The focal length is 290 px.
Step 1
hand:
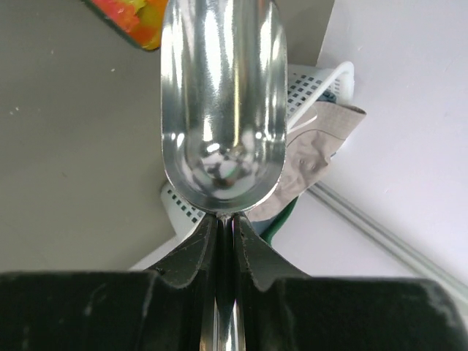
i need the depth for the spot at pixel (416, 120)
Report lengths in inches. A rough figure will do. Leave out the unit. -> 18
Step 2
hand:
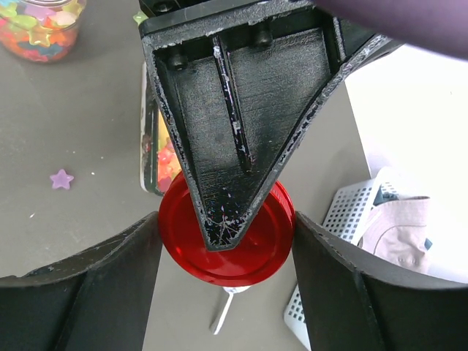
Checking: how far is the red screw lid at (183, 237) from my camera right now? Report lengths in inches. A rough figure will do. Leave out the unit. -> 5
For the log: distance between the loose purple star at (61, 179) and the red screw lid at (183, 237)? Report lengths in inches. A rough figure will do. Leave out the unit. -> 9
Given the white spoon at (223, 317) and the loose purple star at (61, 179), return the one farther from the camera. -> white spoon
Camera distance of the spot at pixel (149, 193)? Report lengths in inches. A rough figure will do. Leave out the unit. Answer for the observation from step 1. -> 16
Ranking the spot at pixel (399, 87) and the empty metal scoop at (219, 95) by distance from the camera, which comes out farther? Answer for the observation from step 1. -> spot at pixel (399, 87)
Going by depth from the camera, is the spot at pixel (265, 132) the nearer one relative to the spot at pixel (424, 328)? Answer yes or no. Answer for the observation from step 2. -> no
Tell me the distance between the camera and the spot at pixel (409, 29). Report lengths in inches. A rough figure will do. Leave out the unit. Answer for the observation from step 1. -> 16
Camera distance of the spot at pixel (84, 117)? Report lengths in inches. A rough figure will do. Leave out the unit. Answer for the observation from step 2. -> 13
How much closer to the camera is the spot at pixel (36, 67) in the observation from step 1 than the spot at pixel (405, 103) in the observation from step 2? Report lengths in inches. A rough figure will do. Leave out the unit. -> 12
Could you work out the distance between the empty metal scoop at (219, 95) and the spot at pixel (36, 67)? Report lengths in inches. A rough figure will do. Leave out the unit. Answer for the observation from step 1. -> 7
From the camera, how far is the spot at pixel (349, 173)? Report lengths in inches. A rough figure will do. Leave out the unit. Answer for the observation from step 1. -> 24
